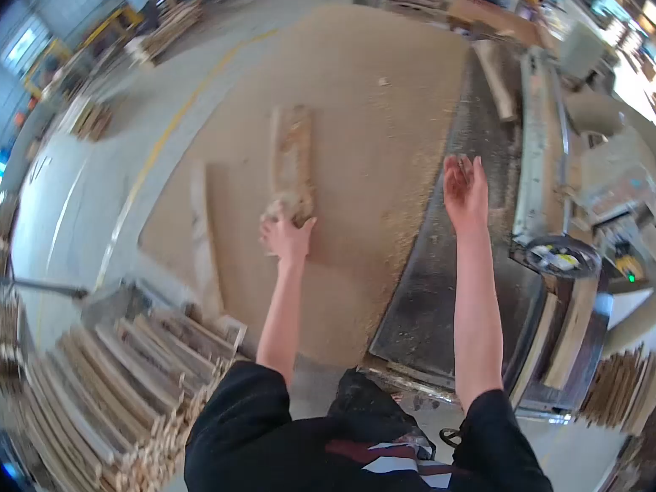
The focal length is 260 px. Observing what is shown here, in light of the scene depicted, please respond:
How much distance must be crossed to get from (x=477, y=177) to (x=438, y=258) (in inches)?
10.20

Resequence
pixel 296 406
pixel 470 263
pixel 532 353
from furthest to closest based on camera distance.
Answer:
1. pixel 296 406
2. pixel 532 353
3. pixel 470 263

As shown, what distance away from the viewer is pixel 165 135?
1668 millimetres

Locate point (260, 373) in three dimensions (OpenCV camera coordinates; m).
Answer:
(-0.102, 0.193, 0.351)

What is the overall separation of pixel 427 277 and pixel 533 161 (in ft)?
1.51

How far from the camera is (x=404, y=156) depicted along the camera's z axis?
2.238 feet

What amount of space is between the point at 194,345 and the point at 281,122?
101.6cm

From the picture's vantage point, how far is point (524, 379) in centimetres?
46.1

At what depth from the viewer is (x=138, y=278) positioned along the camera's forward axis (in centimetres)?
142.6

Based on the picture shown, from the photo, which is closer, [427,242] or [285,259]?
[285,259]

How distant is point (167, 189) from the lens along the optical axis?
2.356 ft

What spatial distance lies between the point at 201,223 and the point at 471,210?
0.67 m

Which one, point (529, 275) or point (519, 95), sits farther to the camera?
point (519, 95)

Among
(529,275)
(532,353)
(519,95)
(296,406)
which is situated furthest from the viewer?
(296,406)

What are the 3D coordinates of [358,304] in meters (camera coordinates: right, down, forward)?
(0.075, 0.146, 0.629)

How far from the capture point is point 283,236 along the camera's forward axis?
0.60 metres

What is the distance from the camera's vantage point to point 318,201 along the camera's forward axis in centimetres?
68.4

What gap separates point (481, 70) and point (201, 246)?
1.15 meters

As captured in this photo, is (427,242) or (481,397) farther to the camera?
(427,242)

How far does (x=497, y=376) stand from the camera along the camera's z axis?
299 mm

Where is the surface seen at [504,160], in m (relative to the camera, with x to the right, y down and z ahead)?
(0.558, -0.266, 0.649)

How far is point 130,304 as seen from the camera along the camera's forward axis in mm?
1352

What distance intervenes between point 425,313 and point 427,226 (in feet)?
0.73
